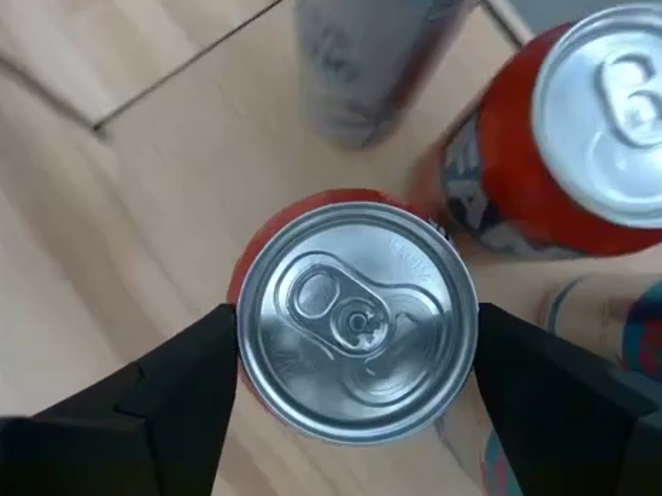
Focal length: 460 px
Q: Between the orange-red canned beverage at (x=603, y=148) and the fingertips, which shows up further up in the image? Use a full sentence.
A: In the image, the orange-red canned beverage at (x=603, y=148) appears further up.
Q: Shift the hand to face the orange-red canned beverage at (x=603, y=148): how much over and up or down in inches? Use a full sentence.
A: For a straight-on approach to the orange-red canned beverage at (x=603, y=148), shift the end effector 2.1 inches to the right and 1.5 inches up.
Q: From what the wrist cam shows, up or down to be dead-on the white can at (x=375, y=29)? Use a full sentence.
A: Judging by the wrist camera, the tool tip reaches alignment with the white can at (x=375, y=29) by moving up.
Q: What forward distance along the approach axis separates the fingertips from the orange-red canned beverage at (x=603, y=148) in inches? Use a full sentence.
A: The forward distance from the fingertips along the tool axis to the orange-red canned beverage at (x=603, y=148) is 0.4 inches.
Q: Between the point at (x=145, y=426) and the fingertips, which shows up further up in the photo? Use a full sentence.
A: In the photo, the fingertips appear further up.
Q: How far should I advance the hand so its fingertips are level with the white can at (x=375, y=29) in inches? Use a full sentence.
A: Only counting the approach direction, the white can at (x=375, y=29) is forward of the fingertip plane by 1.4 inches.
